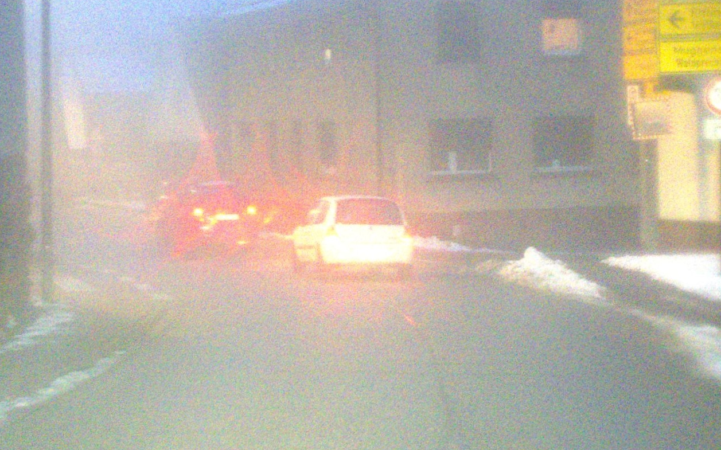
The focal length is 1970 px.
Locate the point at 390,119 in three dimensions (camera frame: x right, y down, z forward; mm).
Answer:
(756, -2684, 50292)

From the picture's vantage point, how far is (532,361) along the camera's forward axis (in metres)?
17.8

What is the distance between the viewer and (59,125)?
934 inches

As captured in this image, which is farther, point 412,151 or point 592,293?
point 412,151

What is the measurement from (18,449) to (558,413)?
422 cm

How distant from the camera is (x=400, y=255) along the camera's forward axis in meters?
32.3

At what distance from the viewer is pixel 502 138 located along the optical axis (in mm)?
50390

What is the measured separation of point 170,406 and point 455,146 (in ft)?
121

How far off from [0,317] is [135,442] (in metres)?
7.04

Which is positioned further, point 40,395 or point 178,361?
point 178,361

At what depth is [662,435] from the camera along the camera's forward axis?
1232 cm

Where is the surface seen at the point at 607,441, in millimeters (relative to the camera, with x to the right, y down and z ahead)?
(1515, 1321, 12141)

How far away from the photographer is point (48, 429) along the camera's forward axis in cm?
1233

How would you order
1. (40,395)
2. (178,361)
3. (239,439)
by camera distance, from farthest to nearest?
(178,361) → (40,395) → (239,439)

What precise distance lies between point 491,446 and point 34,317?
9.91 m

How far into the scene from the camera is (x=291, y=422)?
42.7 ft

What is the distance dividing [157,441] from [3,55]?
8186 millimetres

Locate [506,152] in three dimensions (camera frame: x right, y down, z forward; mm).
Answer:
(3759, -1871, 50808)

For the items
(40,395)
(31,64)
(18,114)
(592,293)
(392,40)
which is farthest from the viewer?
(392,40)

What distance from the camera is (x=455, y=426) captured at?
12740 mm

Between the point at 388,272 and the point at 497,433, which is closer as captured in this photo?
the point at 497,433

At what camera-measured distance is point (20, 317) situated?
798 inches

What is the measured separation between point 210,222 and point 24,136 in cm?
2358
